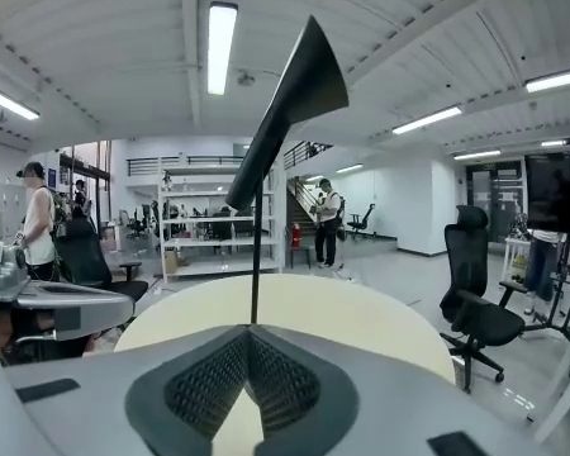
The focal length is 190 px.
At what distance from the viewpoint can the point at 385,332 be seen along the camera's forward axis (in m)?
0.558

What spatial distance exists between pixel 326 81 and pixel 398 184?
563.8 centimetres

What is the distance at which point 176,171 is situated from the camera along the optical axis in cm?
275.4

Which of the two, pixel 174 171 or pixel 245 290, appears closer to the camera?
pixel 245 290

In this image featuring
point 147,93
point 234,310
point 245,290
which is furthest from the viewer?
point 147,93

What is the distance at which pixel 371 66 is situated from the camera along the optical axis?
5.831 ft

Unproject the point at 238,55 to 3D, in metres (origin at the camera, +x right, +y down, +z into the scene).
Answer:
(-0.434, -1.937, 1.670)

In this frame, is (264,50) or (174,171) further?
(174,171)

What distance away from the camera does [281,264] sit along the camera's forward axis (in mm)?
3438

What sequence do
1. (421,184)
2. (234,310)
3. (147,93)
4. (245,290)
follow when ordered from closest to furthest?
(234,310) → (245,290) → (147,93) → (421,184)

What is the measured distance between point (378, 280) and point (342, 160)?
3.819 meters

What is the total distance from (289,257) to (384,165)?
381.8cm

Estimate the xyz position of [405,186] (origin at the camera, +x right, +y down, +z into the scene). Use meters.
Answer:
(3.172, -1.047, 4.706)

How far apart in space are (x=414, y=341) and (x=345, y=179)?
6.417m

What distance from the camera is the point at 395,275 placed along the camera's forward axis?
328.5cm

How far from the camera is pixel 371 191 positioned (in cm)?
562.4

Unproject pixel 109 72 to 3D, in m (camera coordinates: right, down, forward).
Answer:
(-1.973, -1.885, 1.302)

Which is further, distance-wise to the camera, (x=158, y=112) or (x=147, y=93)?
(x=158, y=112)

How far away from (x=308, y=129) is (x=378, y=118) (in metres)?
1.413

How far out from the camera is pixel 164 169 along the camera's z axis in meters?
2.602

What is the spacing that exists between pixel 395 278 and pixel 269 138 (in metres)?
3.625

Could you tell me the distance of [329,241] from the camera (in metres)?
3.527

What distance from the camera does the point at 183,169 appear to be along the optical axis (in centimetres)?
266.7
